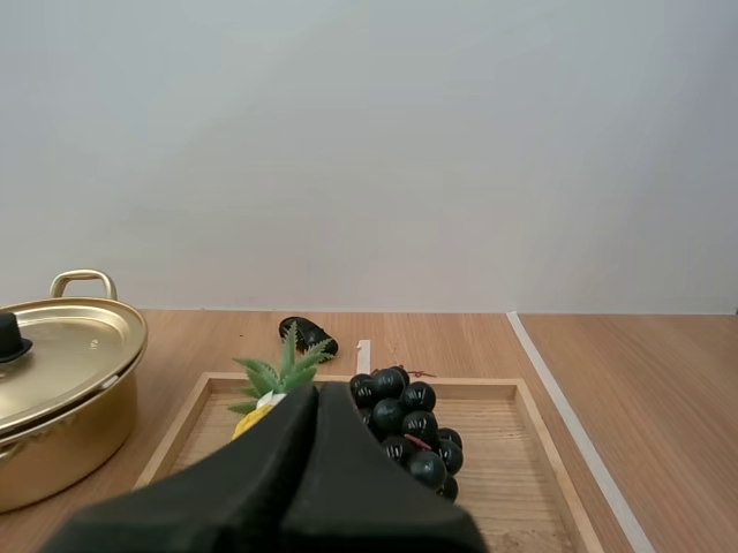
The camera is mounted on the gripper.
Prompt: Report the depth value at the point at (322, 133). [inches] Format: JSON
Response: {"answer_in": 16.8}

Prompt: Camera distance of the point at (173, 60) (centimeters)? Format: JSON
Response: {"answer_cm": 39.9}

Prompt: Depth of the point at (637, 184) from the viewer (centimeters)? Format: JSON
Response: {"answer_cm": 44.3}

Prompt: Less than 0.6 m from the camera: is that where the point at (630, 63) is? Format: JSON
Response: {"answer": true}

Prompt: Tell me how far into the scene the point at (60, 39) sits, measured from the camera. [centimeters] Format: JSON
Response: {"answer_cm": 39.3}

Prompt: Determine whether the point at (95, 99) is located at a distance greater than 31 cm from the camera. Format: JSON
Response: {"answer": true}

